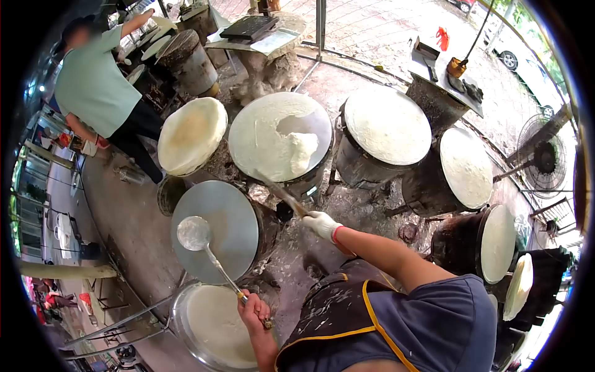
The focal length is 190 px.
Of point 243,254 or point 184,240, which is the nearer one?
point 184,240

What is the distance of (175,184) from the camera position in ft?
3.864

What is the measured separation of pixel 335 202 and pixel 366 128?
2.773ft

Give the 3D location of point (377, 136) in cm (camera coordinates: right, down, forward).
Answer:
(30.1, -20.1, 66.8)

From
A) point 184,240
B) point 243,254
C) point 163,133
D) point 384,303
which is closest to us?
point 384,303

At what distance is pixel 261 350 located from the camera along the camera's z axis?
0.314 meters

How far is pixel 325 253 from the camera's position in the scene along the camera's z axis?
135.6 cm

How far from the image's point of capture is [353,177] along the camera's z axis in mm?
1014

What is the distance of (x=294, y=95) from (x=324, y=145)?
0.884ft

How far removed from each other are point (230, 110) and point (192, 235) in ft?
5.800

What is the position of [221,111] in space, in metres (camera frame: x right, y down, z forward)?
(-0.336, -0.336, 0.723)

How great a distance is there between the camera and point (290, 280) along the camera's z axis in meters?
1.351

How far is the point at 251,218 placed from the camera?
63.3 centimetres

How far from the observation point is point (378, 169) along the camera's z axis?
31.92 inches

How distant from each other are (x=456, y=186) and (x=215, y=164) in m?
1.163

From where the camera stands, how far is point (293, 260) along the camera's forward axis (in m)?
1.375

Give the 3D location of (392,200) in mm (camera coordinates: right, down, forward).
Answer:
(770, 94, 1444)

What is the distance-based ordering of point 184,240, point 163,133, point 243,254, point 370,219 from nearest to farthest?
point 184,240 → point 243,254 → point 163,133 → point 370,219

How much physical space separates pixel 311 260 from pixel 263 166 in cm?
97.4

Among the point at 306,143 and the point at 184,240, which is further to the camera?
the point at 306,143

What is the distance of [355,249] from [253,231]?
0.344 metres

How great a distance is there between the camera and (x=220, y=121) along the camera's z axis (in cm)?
70.9
